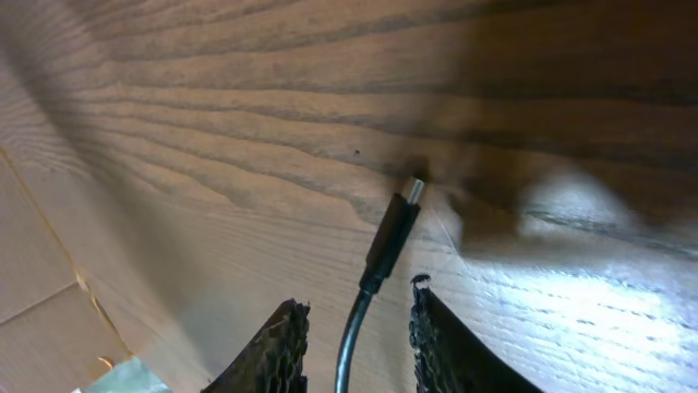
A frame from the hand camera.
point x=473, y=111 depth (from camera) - 8.3 centimetres.
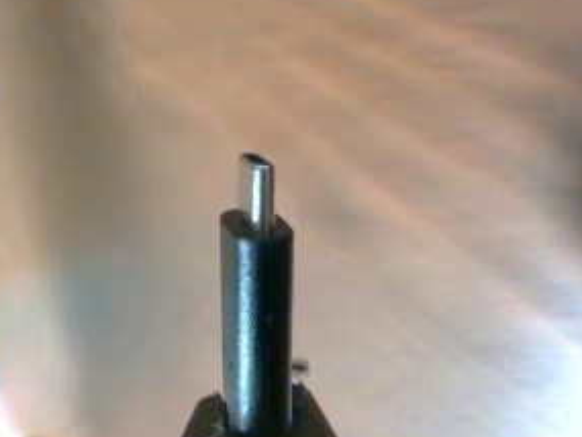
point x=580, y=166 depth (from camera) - 10.3 centimetres.
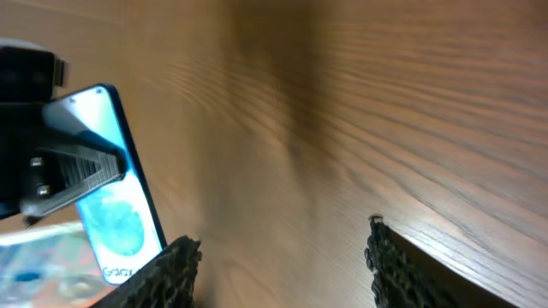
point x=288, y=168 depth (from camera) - 30.4 centimetres.
